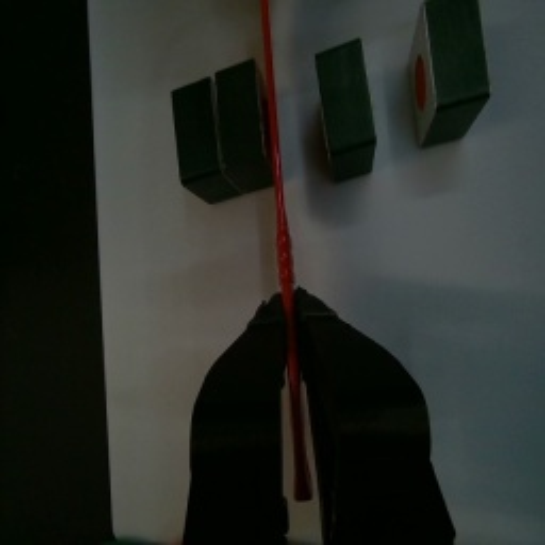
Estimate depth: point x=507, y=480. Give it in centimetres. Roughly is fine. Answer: 16
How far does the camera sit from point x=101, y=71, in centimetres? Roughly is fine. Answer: 22
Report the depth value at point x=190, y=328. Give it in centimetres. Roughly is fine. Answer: 20
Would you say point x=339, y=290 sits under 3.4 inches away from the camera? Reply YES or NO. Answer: NO
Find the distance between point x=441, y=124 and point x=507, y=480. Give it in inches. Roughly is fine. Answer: 5
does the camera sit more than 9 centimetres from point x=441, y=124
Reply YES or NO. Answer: YES
